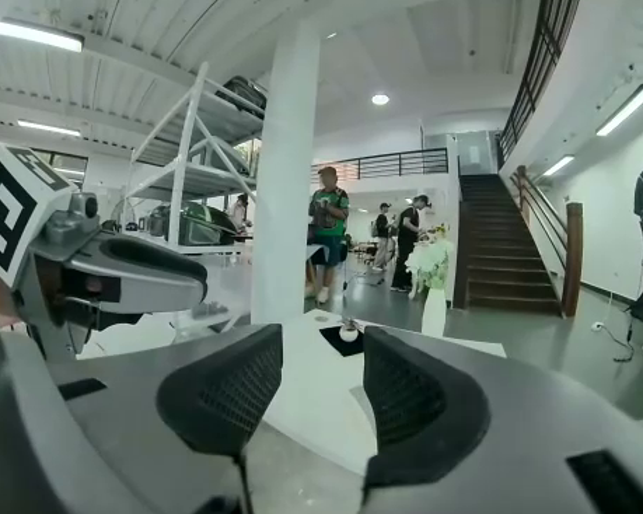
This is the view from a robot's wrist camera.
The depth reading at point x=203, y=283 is 0.5 ft.
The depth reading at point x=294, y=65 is 3.3 ft.
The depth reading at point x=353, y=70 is 13.1 ft.
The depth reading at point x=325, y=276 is 8.3 ft.
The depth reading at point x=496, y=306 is 7.1 ft.
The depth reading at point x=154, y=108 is 7.4 ft.
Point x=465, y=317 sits 6.7 ft from the camera.
